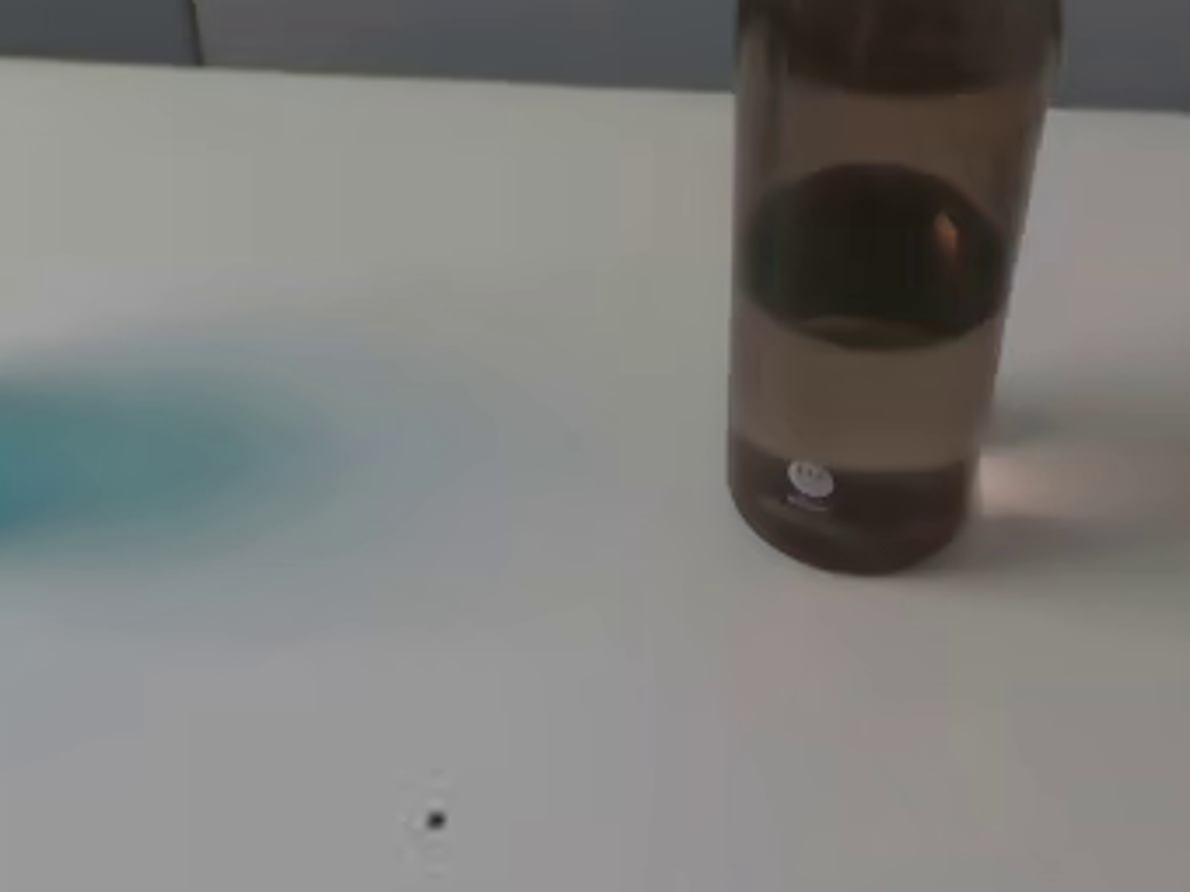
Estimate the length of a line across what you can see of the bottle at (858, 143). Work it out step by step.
Real span ≈ 6.0 cm
Endpoints: (740, 141), (1034, 148)
Span in pixels = sqrt((1034 - 740)^2 + (148 - 141)^2) = 294 px
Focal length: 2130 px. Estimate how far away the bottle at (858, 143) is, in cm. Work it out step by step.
Distance = focal length * real span / span in pixels = 2130 * 6.0 / 294 = 43.5 cm
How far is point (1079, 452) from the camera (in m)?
0.561
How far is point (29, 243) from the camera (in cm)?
63.6
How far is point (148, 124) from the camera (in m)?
0.671
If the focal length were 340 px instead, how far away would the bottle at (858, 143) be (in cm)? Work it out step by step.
Distance = focal length * real span / span in pixels = 340 * 6.0 / 294 = 6.9 cm
